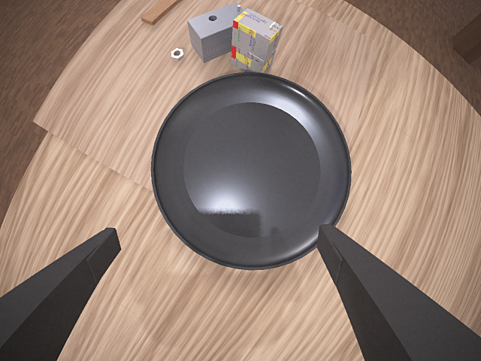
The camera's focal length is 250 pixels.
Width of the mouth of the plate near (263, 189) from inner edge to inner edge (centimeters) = 22.8 cm
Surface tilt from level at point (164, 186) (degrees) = 29°
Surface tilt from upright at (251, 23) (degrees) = 89°
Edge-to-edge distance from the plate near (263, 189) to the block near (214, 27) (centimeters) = 4.2 cm
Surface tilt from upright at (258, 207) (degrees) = 90°
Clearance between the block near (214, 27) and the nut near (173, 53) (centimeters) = 1.6 cm
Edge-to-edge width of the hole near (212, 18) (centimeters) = 1.1 cm
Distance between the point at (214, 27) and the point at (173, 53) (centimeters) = 7.3 cm
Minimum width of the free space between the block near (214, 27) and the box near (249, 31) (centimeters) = 0.8 cm
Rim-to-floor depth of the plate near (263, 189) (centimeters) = 1.7 cm
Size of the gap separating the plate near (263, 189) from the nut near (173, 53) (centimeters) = 6.4 cm
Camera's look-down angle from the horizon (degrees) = 81°
